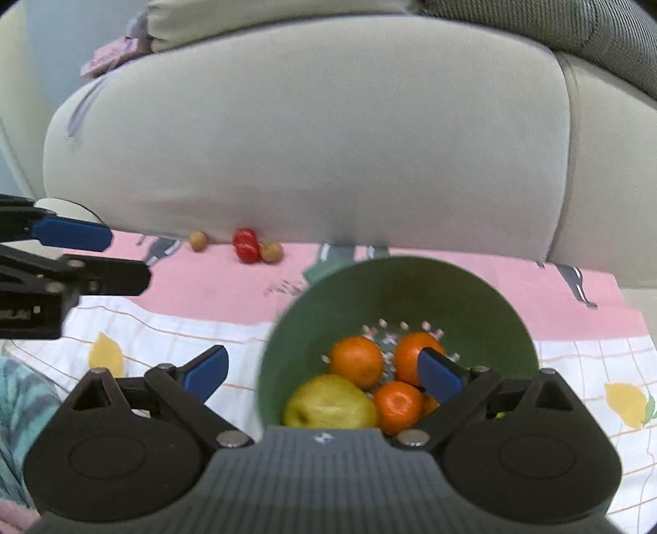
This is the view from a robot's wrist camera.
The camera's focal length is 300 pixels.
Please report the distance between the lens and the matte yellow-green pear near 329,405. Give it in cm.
Its depth is about 18.8 cm.

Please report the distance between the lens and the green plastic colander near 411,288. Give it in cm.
Its depth is about 25.2 cm.

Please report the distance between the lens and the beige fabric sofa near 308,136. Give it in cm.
Its depth is about 32.4 cm.

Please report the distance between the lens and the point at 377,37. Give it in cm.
Its depth is about 26.9 cm.

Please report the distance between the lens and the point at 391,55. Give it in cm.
Its depth is about 27.1 cm.

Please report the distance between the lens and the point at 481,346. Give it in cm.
Its depth is about 23.0 cm.

